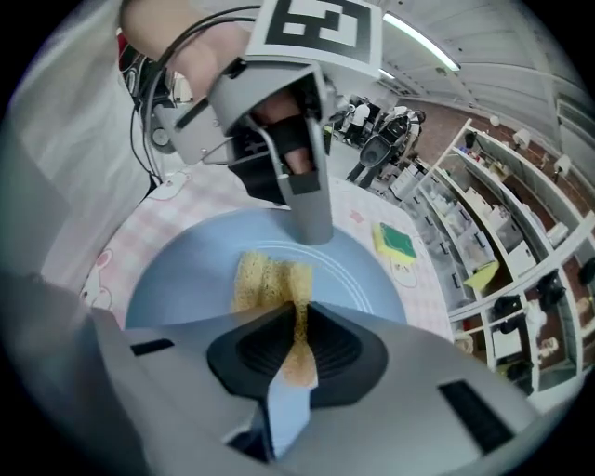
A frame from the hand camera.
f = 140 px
Hey, which is nearer the camera, pixel [410, 289] or pixel [191, 223]?
Answer: Pixel [191, 223], I think.
What's the depth to pixel [384, 178]?
Answer: Approximately 299.4 centimetres.
Estimate the camera's range to pixel [400, 284].
Answer: Maybe 20.6 centimetres.
Find the real distance, not the image one, between pixel [191, 223] and pixel [384, 178].
Answer: Roughly 377.0 centimetres.
From where this photo was taken, how far away is pixel [387, 254]?
Answer: Roughly 23.3 centimetres.
